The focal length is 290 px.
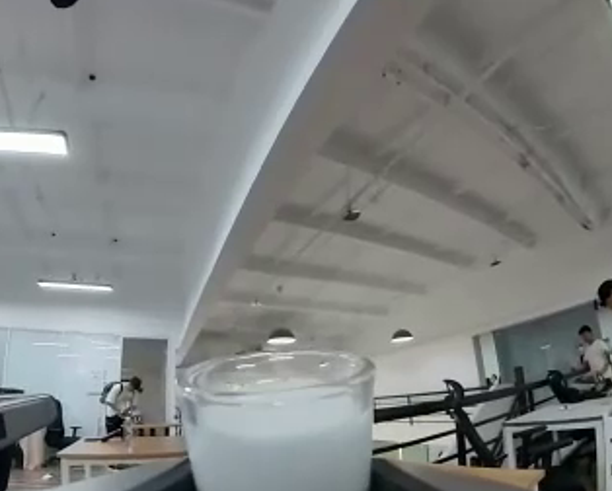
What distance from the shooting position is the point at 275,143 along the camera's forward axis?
1.279 metres

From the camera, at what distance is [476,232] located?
506.0 cm

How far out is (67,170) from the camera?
2957mm

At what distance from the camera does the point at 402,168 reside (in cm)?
359.2

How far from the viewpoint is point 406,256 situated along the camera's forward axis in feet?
18.446

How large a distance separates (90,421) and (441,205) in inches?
268.08

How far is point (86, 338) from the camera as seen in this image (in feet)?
14.581

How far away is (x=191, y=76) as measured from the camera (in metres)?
2.407

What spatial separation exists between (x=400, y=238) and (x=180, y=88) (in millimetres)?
4024

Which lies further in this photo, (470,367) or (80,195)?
(470,367)

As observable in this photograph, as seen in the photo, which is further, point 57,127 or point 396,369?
point 396,369

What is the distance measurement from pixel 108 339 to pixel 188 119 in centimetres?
428.5

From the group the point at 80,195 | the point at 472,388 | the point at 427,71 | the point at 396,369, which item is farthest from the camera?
the point at 396,369

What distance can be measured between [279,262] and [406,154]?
9.714 ft

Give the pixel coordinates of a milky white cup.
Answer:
[279, 486]

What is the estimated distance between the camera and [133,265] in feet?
16.543

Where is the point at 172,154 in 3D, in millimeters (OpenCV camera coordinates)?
(-1438, -1046, 3124)

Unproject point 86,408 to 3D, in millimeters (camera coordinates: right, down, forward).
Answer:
(-3866, 2651, 3821)
